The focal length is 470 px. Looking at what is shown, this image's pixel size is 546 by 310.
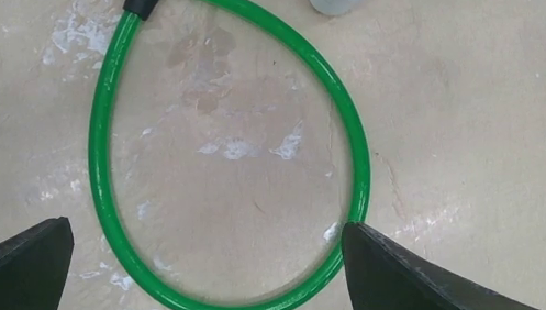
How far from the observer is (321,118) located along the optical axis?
33.0cm

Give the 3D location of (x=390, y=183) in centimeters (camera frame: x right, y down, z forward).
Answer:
(8.2, 2.0, 34.1)

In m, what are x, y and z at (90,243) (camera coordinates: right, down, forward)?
(-0.120, 0.058, 0.300)

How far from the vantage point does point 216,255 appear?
317 mm

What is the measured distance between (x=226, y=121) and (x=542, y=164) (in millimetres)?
236

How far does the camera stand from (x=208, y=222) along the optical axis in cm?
31.5

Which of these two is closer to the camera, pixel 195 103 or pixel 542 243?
pixel 195 103

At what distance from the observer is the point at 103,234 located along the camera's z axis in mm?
301

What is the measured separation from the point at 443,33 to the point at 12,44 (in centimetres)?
29.5

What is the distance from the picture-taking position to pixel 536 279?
1.202 ft

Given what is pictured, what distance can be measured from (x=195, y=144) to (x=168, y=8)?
0.09 metres

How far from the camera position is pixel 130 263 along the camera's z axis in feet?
0.97

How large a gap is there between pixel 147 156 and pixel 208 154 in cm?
4.0

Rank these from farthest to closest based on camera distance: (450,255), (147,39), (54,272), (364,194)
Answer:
(450,255), (364,194), (147,39), (54,272)

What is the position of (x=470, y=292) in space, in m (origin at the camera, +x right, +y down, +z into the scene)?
(0.038, 0.026, 0.094)

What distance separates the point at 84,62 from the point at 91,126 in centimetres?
4.4

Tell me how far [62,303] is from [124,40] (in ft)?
0.58

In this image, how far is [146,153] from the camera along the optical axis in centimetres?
30.7

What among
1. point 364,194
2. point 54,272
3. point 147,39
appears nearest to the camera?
point 54,272

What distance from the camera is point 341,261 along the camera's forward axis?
1.067 ft

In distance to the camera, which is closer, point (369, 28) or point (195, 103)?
point (195, 103)

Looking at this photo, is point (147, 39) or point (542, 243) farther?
point (542, 243)

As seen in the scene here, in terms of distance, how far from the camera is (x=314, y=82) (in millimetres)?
329
